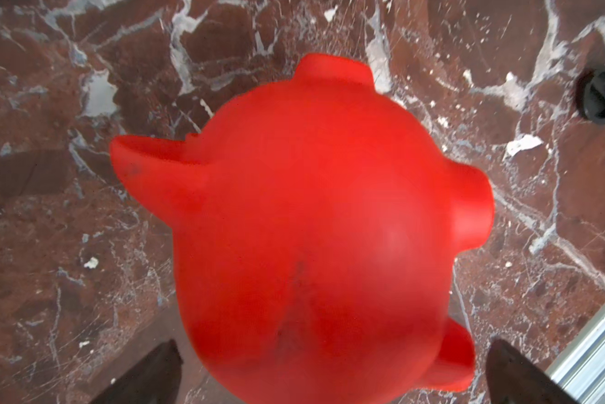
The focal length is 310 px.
tcp to the black round disc along the approach axis, how far
Measure in centimeters. Tell me briefly.

Close to 14.8 cm.

How far is the black round disc laterally from where the fingertips are? Measure in centimeters. Tell me briefly.

18.1 cm right, roughly.

Lateral offset, tool tip to the red piggy bank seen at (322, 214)? Measure in centimeters. Tell me briefly.

0.2 cm left, approximately.

I'd like the distance from the camera to the red piggy bank. Measure in centimeters. Tell me briefly.

Approximately 7.8 cm.

In the image, to point at the red piggy bank, up or down for the end effector? Tell me briefly.

Should be up.

